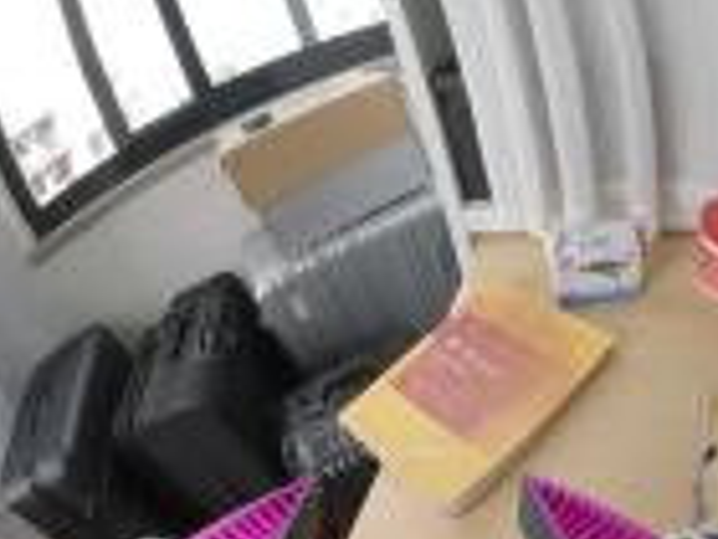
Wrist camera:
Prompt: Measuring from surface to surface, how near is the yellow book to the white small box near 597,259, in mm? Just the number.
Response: 17

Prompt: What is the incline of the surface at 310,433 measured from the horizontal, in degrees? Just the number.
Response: 6

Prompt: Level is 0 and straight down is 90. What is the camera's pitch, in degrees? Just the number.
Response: 30

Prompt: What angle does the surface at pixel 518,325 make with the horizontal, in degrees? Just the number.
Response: 2

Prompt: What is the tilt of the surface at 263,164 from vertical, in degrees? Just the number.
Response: 0

